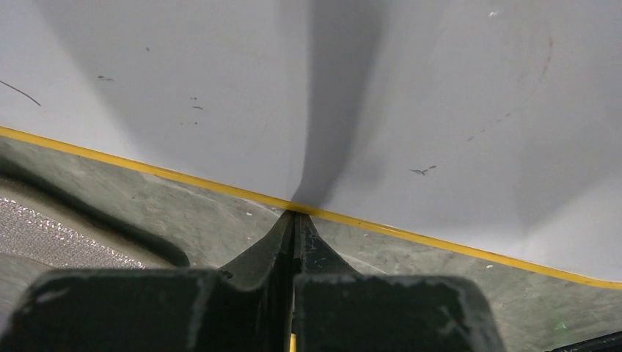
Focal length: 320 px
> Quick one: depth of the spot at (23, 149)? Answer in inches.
About 5.5 inches.
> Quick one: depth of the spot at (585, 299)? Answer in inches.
About 6.9 inches.
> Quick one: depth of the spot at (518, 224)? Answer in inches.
About 5.4 inches.
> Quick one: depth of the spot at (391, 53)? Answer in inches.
About 3.5 inches.
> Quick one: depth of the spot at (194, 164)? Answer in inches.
About 5.3 inches.
